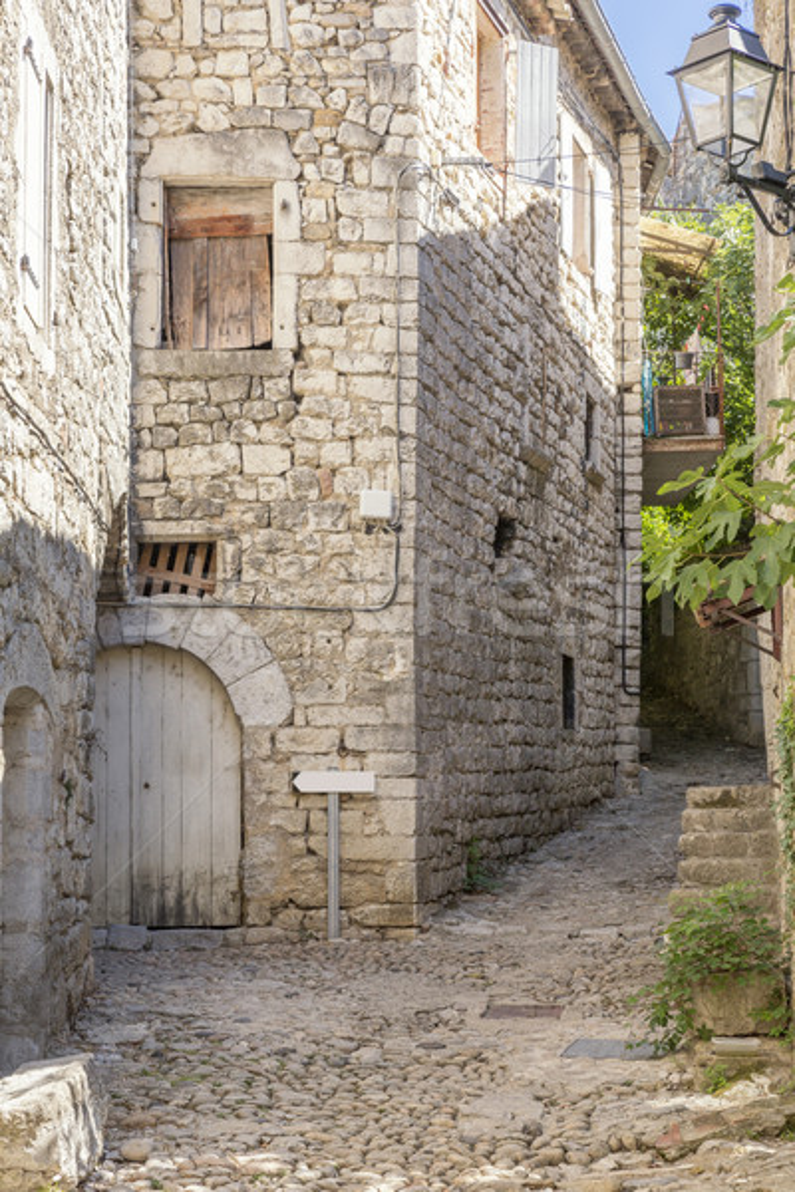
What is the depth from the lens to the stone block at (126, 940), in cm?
854.7
